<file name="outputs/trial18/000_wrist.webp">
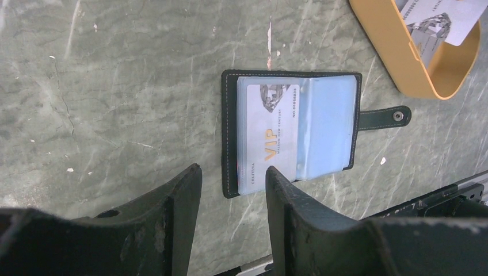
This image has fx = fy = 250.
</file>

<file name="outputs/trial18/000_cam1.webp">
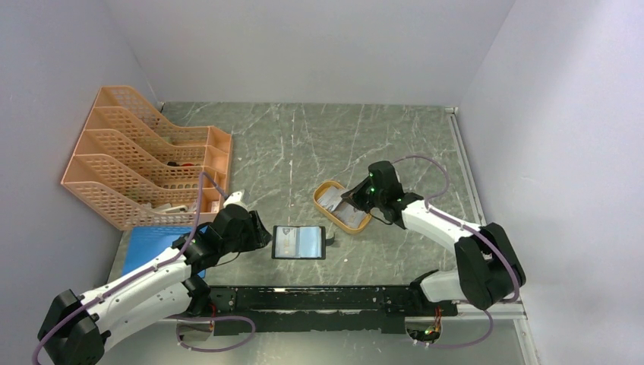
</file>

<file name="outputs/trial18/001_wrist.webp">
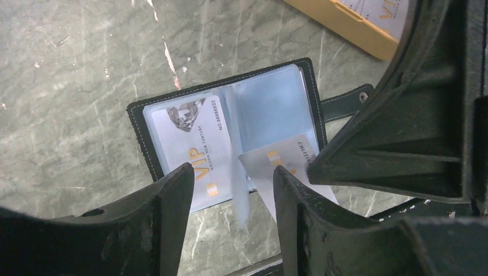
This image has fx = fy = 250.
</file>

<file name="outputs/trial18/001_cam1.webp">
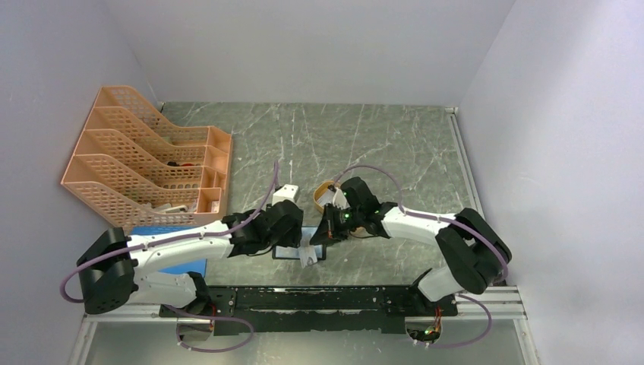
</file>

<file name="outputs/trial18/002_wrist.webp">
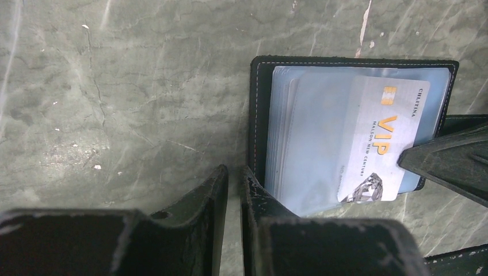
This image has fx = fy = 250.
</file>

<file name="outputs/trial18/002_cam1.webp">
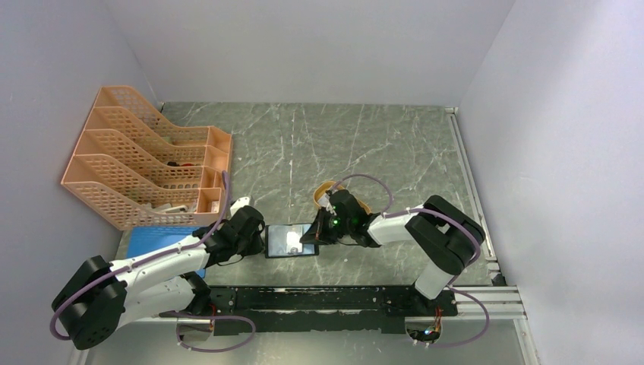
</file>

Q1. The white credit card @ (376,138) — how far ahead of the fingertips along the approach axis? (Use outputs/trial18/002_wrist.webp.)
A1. About 0.022 m, forward only.

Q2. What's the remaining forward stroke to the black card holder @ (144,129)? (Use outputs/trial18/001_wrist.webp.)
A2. 0.048 m or so.

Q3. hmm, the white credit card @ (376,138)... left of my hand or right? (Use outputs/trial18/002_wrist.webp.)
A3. The white credit card @ (376,138)? right.

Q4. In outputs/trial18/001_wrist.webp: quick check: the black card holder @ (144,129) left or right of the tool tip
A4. Left, no doubt.

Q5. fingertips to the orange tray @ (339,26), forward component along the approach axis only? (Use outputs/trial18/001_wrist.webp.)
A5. Roughly 0.114 m ahead of the tips.

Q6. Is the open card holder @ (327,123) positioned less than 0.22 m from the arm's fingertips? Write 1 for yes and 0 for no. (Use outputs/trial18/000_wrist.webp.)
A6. 1

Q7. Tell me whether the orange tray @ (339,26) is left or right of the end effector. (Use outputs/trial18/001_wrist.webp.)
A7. The answer is right.

